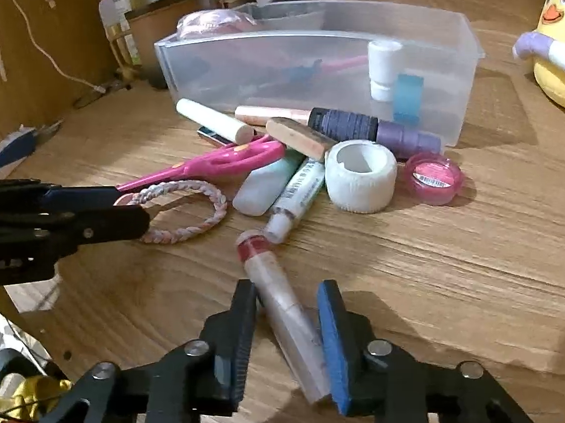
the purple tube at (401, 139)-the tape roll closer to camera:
The tape roll.
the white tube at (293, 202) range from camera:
15.5 centimeters.
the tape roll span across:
3.6 centimeters.
